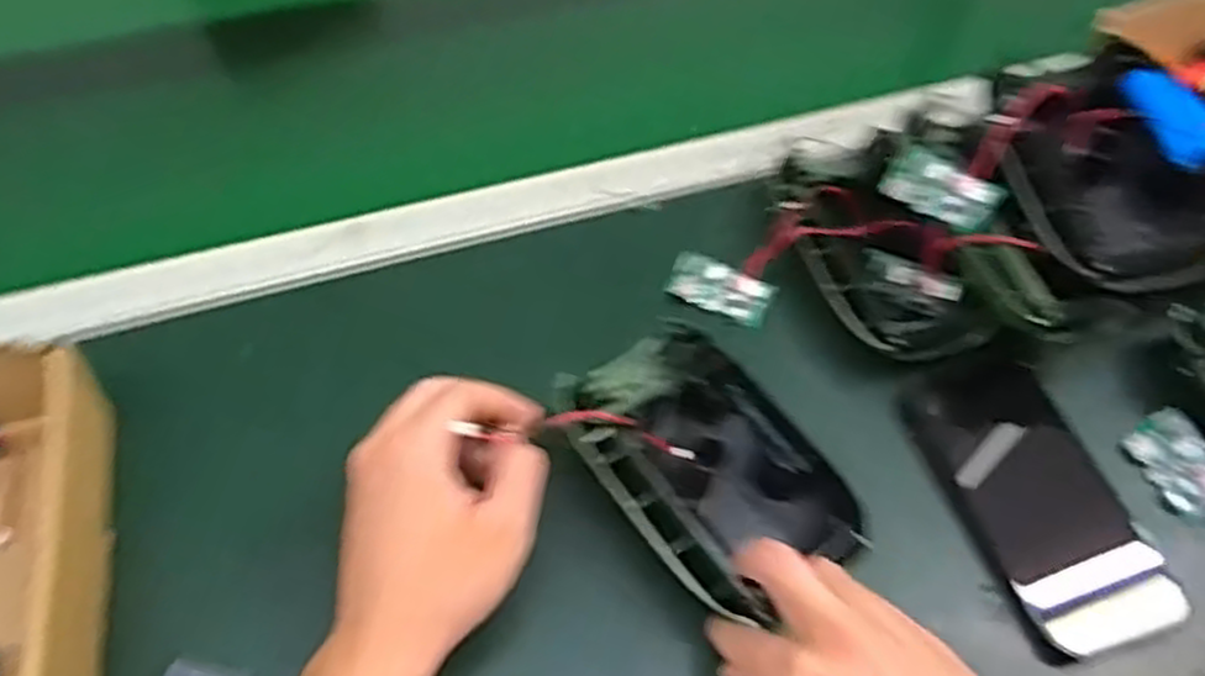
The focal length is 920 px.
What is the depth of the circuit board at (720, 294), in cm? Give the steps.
Edges: (672, 268), (767, 309)
True size ≈ 6.3 cm
Size in the image = √((767 − 672)² + (309 − 268)²) = 103 px
Depth = focal length × true size / size in the image = 920 × 6.3 / 103 = 56.3 cm
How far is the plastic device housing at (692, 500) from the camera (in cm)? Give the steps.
Edges: (561, 374), (773, 627)
True size ≈ 16.6 cm
Size in the image = √((773 − 561)² + (627 − 374)²) = 330 px
Depth = focal length × true size / size in the image = 920 × 16.6 / 330 = 46.3 cm
